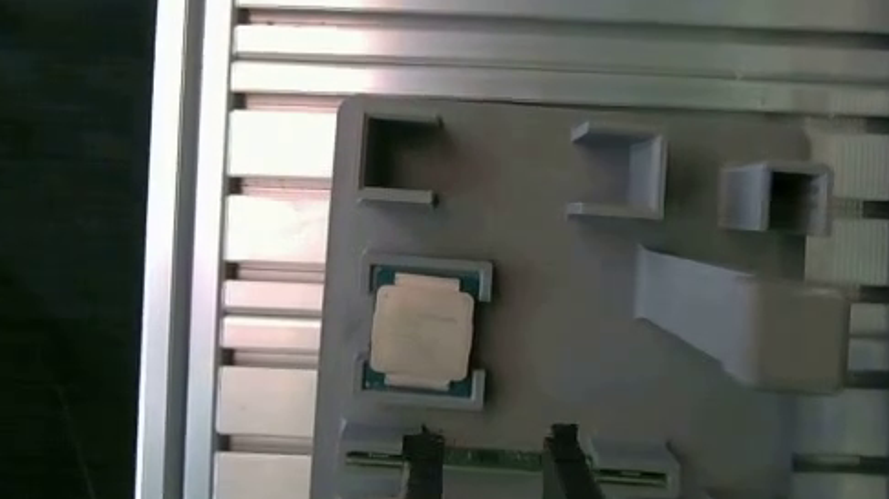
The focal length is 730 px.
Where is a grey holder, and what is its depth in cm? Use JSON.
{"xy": [765, 198], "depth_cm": 29.3}
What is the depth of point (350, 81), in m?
0.341
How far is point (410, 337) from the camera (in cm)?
31.5
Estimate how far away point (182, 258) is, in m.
0.341
